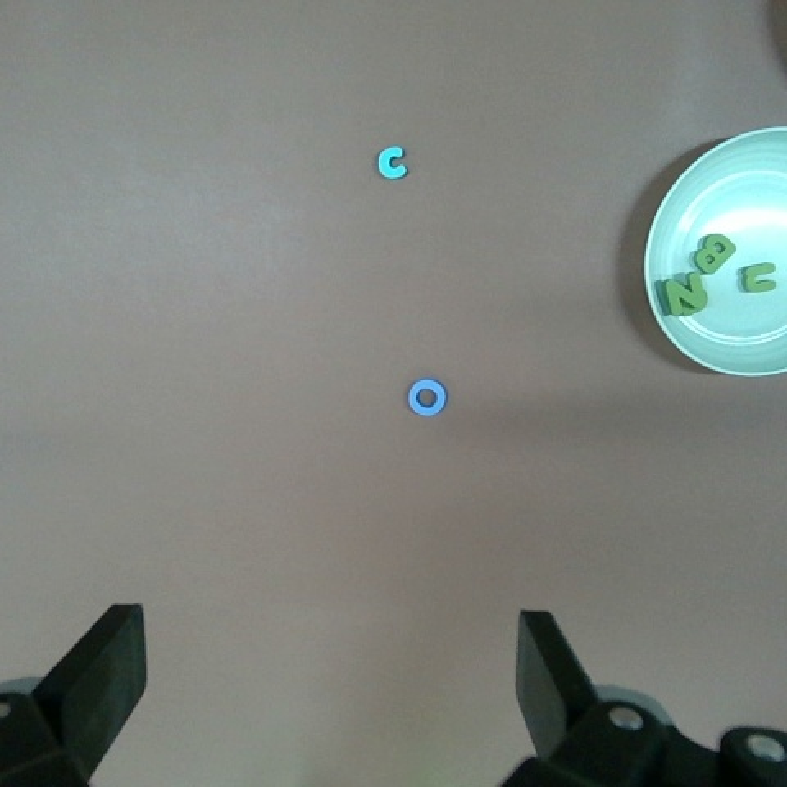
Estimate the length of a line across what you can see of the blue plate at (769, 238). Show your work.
True size ≈ 19.7 cm
Edge pixels: (768, 128), (768, 374)
Size in pixels = 374 − 128 = 246 px
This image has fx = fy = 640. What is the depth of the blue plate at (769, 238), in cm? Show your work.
Distance from the camera = focal length × true size / size in pixels = 640 × 19.7 / 246 = 51.3 cm
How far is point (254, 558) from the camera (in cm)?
61.4
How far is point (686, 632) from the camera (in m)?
0.62
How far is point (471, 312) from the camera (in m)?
0.56
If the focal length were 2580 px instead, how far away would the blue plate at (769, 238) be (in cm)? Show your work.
Distance from the camera = focal length × true size / size in pixels = 2580 × 19.7 / 246 = 206.6 cm
